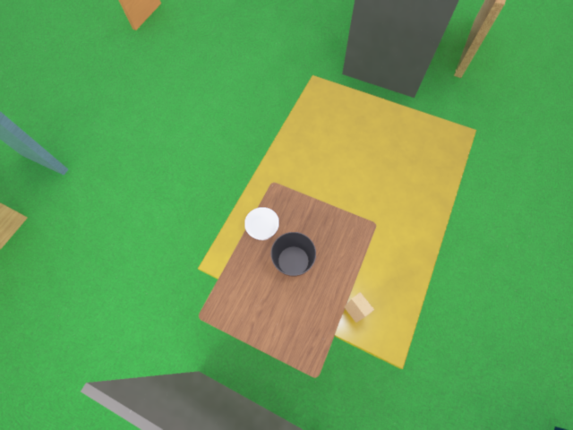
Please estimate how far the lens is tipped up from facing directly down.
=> 24 deg
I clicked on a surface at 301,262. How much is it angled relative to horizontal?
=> 0 deg
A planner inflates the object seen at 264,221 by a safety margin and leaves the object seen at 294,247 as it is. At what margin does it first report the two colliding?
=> 1.5 inches
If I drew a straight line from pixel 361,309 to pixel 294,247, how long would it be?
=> 12.2 inches
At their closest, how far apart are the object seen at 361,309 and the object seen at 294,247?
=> 5.6 inches
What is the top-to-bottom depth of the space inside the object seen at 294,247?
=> 3.3 inches
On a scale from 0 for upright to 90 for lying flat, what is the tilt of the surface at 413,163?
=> 90 deg
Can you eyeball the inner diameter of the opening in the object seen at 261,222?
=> 4.2 inches
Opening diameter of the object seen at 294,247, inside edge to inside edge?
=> 5.2 inches
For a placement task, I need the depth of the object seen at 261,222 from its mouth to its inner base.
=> 1.7 inches
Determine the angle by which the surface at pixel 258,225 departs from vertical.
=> 89 deg
